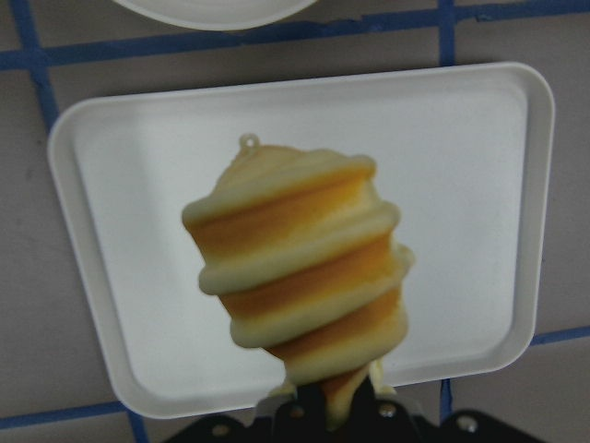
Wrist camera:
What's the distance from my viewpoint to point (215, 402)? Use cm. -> 31.8cm.
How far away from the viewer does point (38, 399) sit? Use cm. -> 30.7cm.
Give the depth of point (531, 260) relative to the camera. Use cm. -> 30.6cm.
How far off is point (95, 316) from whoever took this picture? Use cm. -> 27.7cm.
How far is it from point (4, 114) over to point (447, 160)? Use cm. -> 27.2cm.
